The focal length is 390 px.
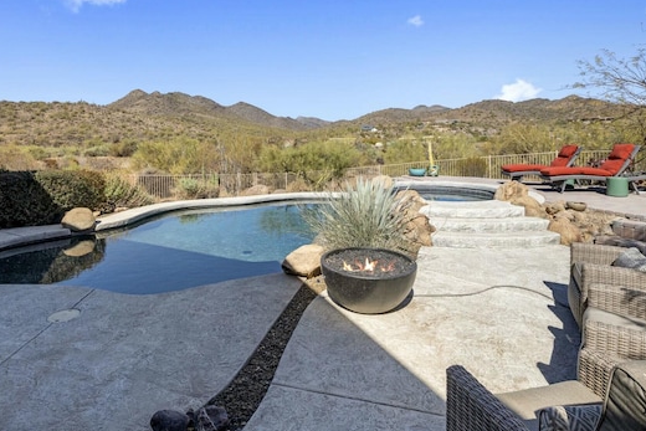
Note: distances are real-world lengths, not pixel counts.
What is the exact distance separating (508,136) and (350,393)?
1641cm

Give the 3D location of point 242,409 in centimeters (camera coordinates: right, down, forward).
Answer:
(-47, 112, 231)

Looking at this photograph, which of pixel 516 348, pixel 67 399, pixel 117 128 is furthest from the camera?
pixel 117 128

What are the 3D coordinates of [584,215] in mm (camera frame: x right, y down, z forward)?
(4630, -12, 7176)

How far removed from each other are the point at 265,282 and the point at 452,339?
6.53 feet

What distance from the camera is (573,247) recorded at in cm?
357

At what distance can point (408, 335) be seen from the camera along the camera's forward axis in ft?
10.3

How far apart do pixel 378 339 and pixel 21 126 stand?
3232cm

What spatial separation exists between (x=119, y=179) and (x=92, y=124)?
22.6 meters

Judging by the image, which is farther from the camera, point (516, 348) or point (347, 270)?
point (347, 270)

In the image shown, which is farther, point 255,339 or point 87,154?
point 87,154

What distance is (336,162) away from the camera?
1353 cm

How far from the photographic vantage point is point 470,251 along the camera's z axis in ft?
18.0

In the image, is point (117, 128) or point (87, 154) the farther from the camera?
point (117, 128)

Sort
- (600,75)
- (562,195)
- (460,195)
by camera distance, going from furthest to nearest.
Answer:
(460,195), (562,195), (600,75)

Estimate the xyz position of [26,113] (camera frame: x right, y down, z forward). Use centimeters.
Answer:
(-2227, -766, 2831)

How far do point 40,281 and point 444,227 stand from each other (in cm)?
569

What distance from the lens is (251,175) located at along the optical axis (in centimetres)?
1233

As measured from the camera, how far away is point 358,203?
4.59 m

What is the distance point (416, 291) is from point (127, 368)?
268cm

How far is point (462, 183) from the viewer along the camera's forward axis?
38.7 ft

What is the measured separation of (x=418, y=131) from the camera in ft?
107

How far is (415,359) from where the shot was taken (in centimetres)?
280
